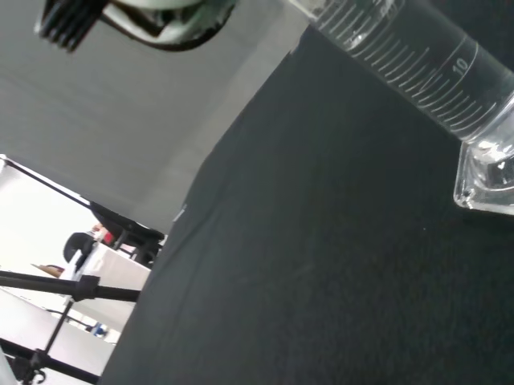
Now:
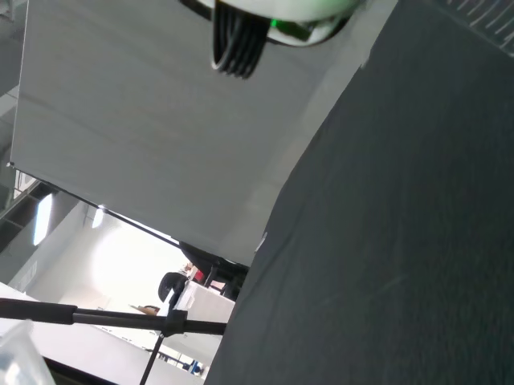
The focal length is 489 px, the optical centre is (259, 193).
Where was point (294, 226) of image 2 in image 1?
[215, 203]
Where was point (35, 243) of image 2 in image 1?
out of view
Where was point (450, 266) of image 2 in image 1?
[353, 262]
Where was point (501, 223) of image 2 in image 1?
[396, 231]
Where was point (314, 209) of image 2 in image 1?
[236, 190]
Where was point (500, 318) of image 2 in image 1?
[387, 310]
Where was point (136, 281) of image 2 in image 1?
[39, 240]
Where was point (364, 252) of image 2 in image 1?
[281, 239]
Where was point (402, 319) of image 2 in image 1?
[310, 303]
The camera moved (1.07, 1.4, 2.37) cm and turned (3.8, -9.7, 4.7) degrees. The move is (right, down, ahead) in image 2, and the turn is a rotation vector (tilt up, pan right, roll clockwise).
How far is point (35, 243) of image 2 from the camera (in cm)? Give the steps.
Match in image 1: out of view, so can't triangulate
Estimated depth ≈ 563.0 cm
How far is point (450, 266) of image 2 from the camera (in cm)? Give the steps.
Match in image 1: (353, 262)
Lens distortion: small
Without the rotation = (353, 262) rotated by (-3.8, 9.7, -4.7) degrees = (451, 288)
Parallax in y = 288 − 266 = 22 px
Pixels from centre = 288 − 193 = 95 px
Depth = (focal length × move down − pixels from centre × move ahead) / parallax = (489 × 1.4 − 95 × 2.37) / 22 = (684.6 − 225.15) / 22 = 459.45 / 22 = 20.9 cm
